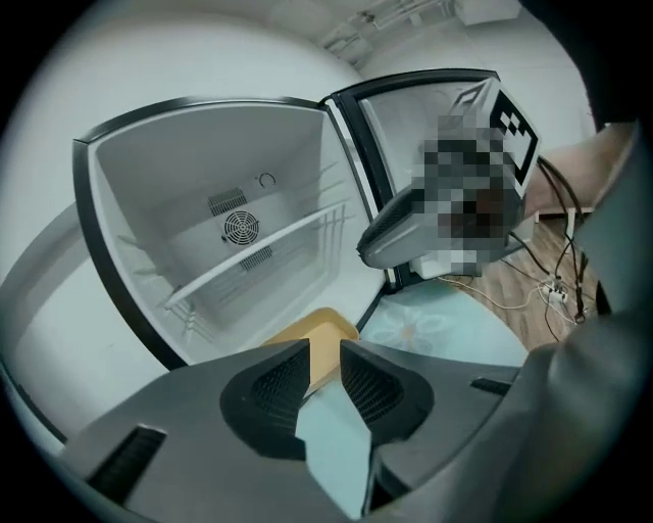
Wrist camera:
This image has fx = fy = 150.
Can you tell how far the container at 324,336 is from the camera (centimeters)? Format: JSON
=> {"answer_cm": 29.0}
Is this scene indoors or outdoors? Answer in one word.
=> Indoors
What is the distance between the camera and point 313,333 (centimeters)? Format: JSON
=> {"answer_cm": 29.5}
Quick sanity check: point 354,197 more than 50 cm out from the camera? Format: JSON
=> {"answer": false}
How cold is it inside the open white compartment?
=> The photo can't show that.
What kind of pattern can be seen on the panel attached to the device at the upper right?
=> It has a black and white pattern of blocky squares, like a printed marker.
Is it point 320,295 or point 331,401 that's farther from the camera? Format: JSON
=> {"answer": "point 320,295"}
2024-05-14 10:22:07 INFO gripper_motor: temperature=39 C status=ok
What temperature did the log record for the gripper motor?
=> 39 °C
